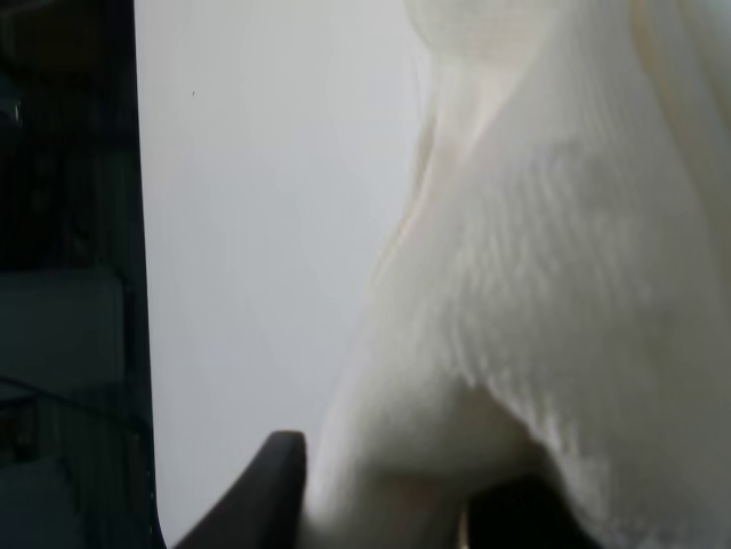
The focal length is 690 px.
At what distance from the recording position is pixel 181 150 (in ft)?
1.31

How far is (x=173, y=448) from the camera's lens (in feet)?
1.60

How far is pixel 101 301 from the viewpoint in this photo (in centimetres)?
232.0

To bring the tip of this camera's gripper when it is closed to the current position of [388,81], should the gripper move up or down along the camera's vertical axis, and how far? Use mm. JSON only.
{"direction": "up", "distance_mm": 93}

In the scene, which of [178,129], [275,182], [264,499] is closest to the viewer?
[264,499]

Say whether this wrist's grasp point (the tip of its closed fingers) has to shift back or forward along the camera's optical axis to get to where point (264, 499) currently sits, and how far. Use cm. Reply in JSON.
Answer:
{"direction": "back", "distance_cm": 2.7}

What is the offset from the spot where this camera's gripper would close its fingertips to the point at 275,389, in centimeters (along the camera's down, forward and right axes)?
(2.1, 20.5, -4.6)

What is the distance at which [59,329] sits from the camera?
2.26 meters

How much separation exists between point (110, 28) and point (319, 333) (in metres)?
2.12

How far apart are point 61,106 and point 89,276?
1.796 feet

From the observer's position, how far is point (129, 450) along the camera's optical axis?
2.40 metres

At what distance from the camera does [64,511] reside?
7.974 ft

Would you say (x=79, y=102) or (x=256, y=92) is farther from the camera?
(x=79, y=102)

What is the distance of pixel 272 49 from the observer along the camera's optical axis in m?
0.28

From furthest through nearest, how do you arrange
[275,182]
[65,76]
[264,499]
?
[65,76], [275,182], [264,499]

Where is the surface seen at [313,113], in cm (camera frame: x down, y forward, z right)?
(-6.3, 26.2, -1.9)

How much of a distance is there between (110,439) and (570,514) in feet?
8.37

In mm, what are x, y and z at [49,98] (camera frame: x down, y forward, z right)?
(-551, 2118, -955)

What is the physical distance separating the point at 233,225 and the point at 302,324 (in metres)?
0.08

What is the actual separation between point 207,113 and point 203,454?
0.682ft

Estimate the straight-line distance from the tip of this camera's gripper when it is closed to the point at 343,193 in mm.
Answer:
145

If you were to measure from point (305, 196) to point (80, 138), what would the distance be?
2147mm

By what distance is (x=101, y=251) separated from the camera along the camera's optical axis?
91.26 inches

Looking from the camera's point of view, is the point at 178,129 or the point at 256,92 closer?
the point at 256,92

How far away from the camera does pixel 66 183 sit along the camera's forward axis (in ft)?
7.34

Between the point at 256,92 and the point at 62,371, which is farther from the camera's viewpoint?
the point at 62,371

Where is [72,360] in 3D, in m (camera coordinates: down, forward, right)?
(0.266, 2.281, -0.955)
